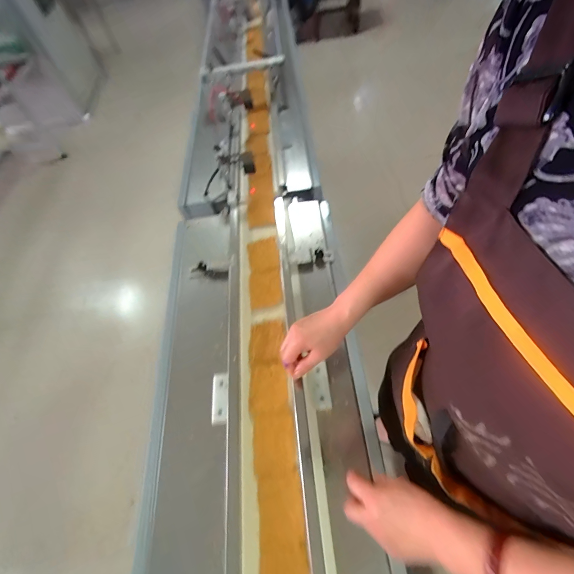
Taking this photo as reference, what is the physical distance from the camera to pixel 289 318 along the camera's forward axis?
636 mm

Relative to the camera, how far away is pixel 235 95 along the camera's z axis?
0.94 meters

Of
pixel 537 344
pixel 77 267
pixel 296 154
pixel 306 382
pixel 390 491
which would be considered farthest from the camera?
pixel 77 267

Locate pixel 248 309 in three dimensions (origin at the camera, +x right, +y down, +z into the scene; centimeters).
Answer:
(-7.9, 4.6, 63.5)

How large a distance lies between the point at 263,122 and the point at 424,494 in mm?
1072

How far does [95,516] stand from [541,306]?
1461mm

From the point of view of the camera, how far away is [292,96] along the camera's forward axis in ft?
3.60

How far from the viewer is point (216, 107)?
1.01 metres

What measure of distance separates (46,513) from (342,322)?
1.25 metres

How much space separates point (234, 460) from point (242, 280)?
34.2 centimetres

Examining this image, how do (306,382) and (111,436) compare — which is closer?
(306,382)

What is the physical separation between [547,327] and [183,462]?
55.3 centimetres

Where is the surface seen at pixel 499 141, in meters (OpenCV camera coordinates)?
(0.137, -0.094, 0.201)

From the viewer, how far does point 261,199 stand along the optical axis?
80.9 cm

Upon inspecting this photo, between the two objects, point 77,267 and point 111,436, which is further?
point 77,267

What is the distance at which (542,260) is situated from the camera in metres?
0.18

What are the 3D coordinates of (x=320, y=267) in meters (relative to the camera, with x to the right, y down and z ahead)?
(0.075, -0.043, 0.690)

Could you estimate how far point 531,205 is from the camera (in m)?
0.19

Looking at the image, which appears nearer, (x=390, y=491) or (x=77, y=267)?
(x=390, y=491)

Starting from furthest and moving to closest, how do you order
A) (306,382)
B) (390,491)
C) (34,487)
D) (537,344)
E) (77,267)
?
(77,267) → (34,487) → (306,382) → (390,491) → (537,344)

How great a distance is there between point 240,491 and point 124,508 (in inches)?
38.39

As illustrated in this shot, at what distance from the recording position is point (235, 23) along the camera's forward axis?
140.6cm

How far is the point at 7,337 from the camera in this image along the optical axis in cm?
154.9
